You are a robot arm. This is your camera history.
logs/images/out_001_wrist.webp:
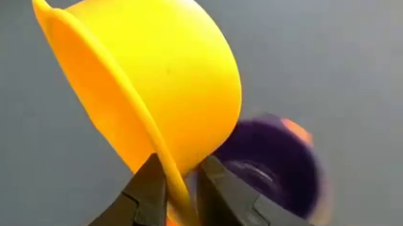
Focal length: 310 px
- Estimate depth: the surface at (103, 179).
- 0.253 m
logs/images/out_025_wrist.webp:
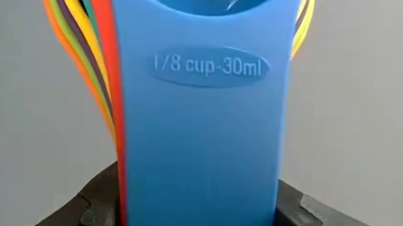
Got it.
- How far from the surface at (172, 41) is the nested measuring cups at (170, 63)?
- 0.004 m
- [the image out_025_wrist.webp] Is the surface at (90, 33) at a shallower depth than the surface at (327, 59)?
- Yep
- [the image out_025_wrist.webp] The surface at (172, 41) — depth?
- 0.064 m
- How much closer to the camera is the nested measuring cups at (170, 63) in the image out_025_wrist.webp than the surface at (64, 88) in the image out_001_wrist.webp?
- 0.244 m
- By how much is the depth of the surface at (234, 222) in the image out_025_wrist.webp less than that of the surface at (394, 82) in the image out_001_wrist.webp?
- 0.259 m
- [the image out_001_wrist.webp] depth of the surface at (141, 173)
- 0.086 m
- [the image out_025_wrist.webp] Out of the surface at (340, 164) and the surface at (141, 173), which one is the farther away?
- The surface at (340, 164)
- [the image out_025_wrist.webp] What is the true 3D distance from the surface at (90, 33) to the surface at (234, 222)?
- 0.056 m
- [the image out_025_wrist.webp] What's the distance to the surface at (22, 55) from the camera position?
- 0.283 m
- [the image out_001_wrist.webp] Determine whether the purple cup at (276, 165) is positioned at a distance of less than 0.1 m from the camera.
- Nope
